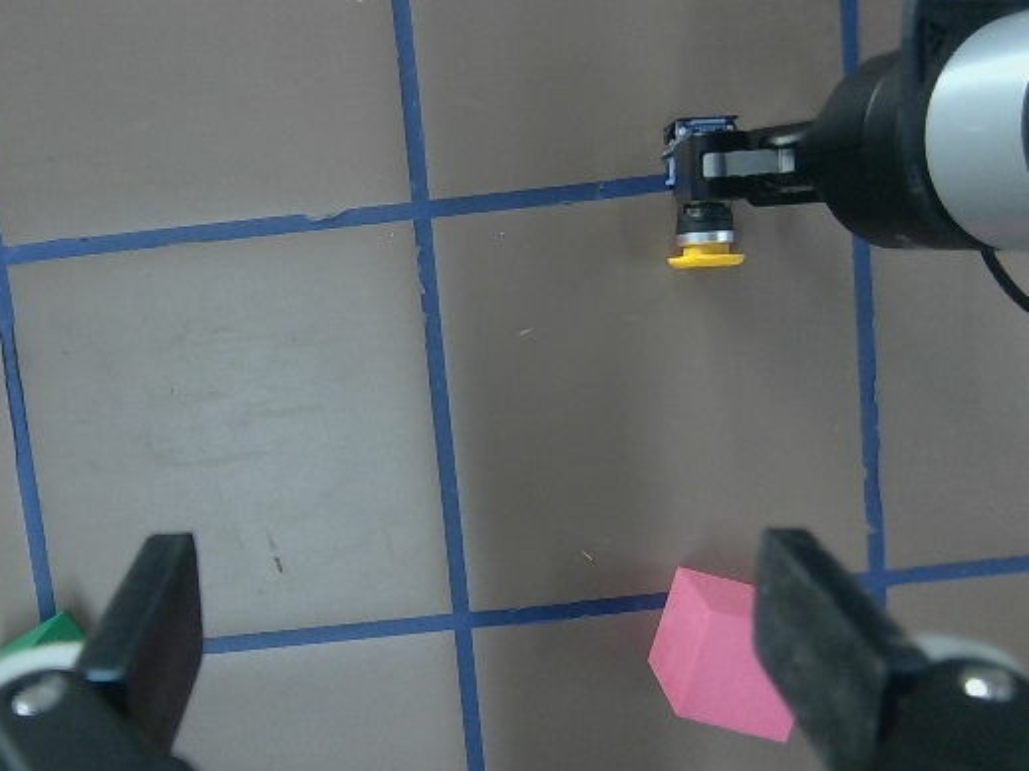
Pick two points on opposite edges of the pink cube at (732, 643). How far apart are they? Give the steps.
Physical size ~ 8.1 cm
Edge pixels: (712, 724), (748, 584)
Size in pixels = sqrt((748 - 712)**2 + (724 - 584)**2) = 145 px
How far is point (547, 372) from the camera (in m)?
0.519
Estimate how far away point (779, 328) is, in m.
0.514
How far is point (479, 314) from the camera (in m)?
0.515
